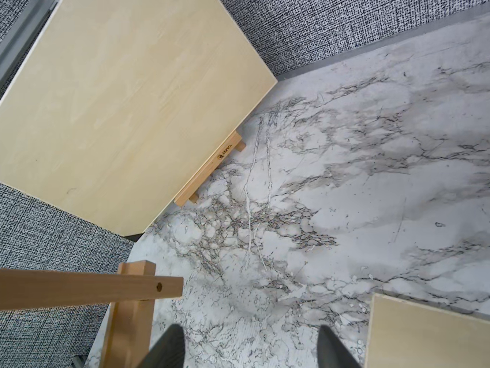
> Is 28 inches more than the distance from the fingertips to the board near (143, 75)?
Yes.
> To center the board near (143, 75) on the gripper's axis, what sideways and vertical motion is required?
Left: 7.0 inches / up: 3.1 inches.
